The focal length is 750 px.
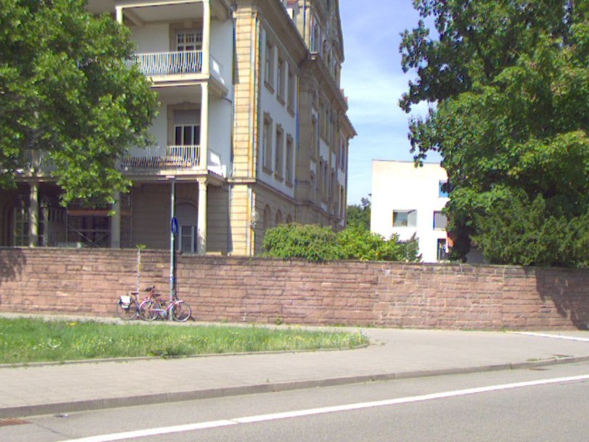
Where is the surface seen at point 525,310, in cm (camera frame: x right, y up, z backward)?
(840, -319, -2795)

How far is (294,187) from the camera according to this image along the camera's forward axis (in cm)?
4832

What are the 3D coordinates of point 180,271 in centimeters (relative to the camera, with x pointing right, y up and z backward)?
(-383, -163, -2496)

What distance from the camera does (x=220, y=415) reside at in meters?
8.99

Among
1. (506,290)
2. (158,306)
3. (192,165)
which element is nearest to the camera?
(158,306)

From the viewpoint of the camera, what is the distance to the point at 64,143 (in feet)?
83.8

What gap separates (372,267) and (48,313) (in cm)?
1126

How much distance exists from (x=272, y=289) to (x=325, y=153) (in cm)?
3209

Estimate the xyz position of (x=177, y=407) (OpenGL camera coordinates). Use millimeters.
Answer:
(-1507, -2313, -9419)

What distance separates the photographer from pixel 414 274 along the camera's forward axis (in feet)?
86.1

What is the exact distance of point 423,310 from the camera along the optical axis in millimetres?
26275

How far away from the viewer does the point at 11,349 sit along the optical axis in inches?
510

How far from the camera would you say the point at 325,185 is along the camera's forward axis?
56.2 meters

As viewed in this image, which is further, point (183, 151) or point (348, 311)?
point (183, 151)

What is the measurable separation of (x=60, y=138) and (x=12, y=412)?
18.3 meters

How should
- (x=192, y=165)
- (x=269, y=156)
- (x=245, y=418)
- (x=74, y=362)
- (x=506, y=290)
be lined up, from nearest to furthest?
(x=245, y=418)
(x=74, y=362)
(x=506, y=290)
(x=192, y=165)
(x=269, y=156)

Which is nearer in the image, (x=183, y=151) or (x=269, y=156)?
(x=183, y=151)

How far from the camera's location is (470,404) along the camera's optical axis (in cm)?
1038

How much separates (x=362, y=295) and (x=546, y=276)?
294 inches

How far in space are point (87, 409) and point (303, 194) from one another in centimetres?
3980

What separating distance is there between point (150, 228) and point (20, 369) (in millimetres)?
27424

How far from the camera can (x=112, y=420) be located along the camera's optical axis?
329 inches

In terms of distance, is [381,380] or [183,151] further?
[183,151]
